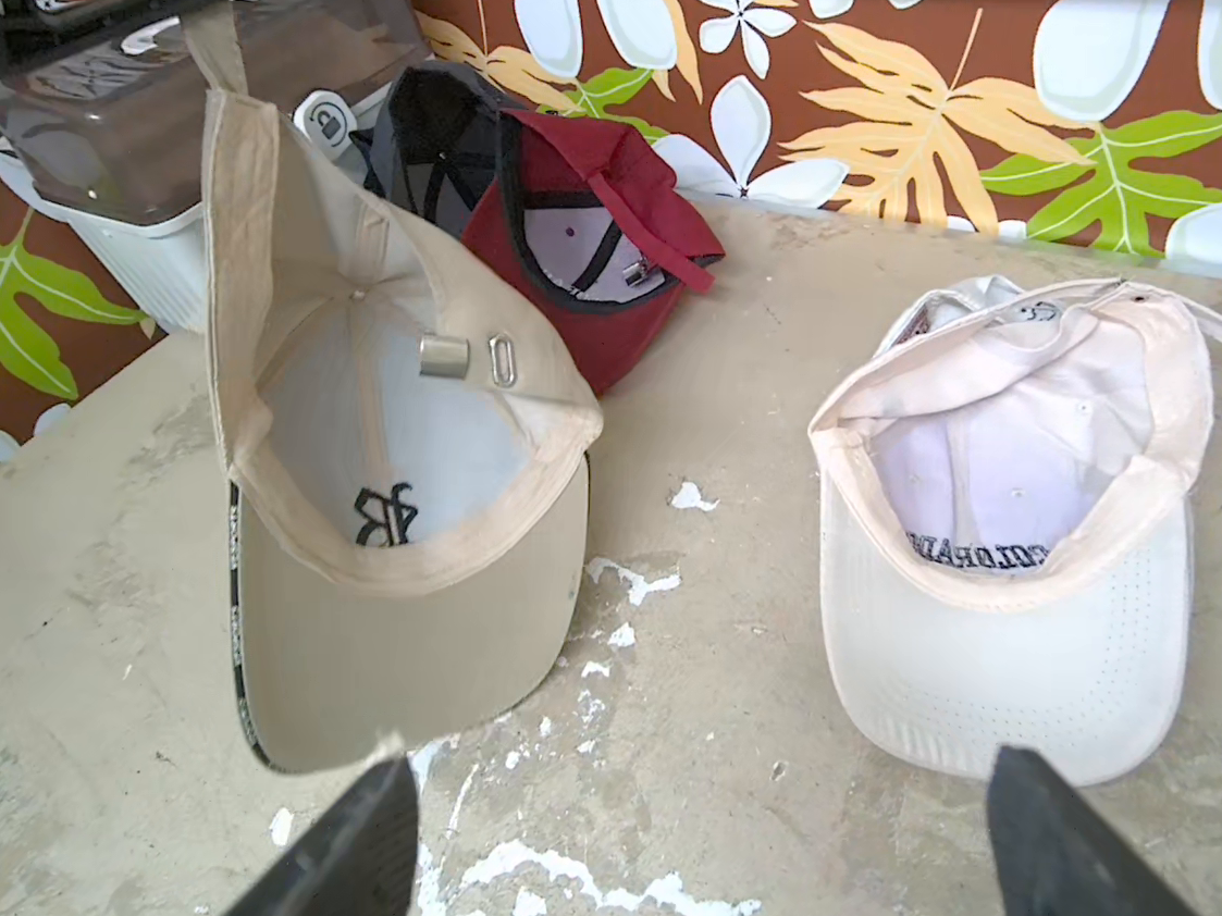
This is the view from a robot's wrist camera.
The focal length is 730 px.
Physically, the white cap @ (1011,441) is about 10 inches in length.
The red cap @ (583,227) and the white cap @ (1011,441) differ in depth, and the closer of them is the white cap.
